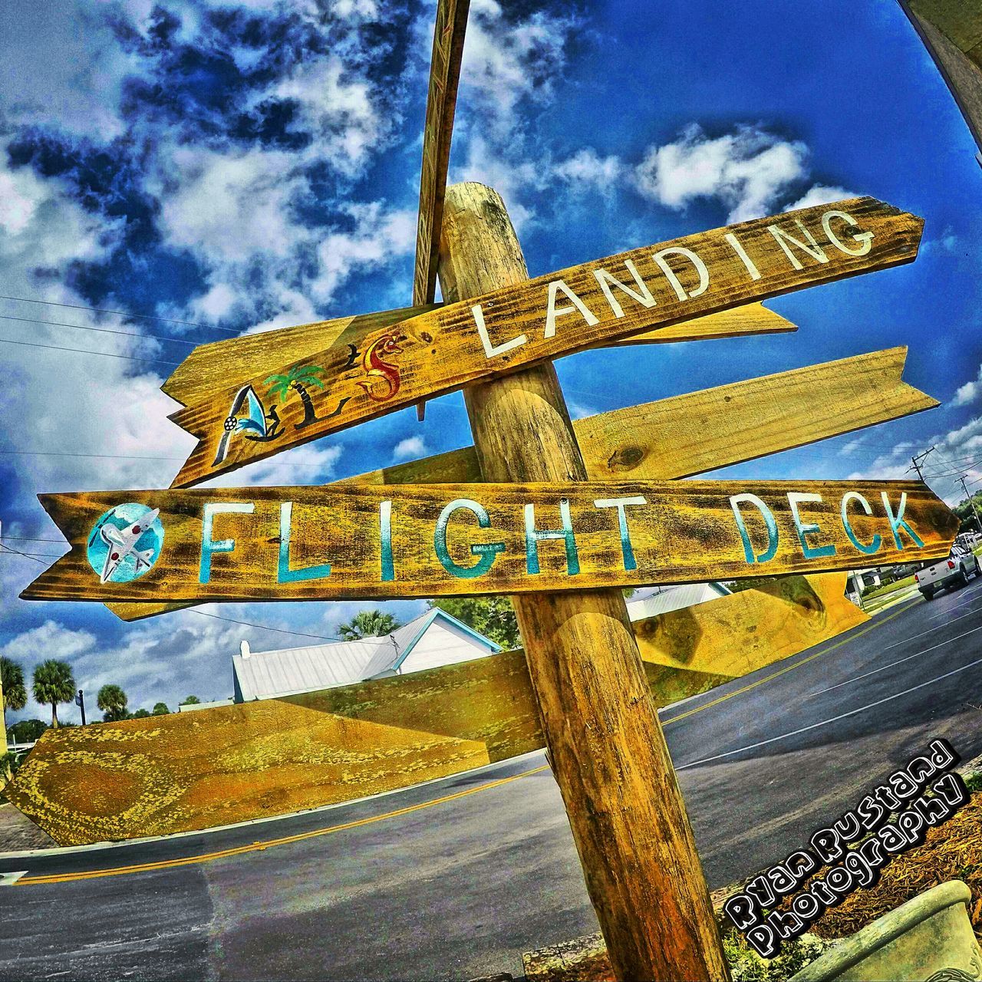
The distance from the camera to the sign with text landing at (530, 327) comes out to 112.9 centimeters.
From where the picture was taken, the weathered wood plank at (483, 536) is about 96.5 centimeters away.
As the crow flies, the sign with text landing at (530, 327) to the wooden post at (586, 661) is 50.1 centimeters.
From the viewpoint of this photo, the wooden post is 97.8 centimeters away.
A string stretched from the weathered wood plank at (483, 536) to the spot at (653, 283) would measure 52.3 centimeters.
The spot at (122, 773) has a depth from the camera of 90.1 centimeters.
The distance between the lens and the spot at (551, 674) is 99.2 centimeters.
